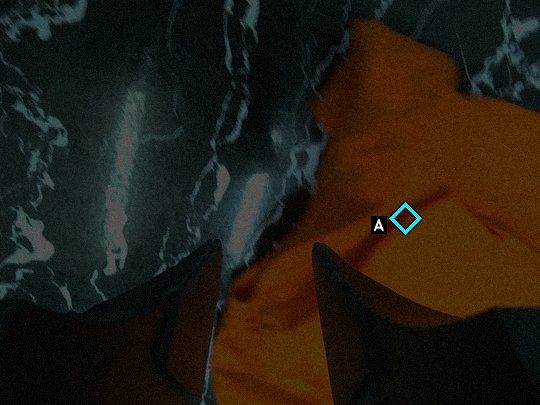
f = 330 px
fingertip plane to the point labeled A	6.2 cm
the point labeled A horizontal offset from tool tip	Right: 9.7 cm
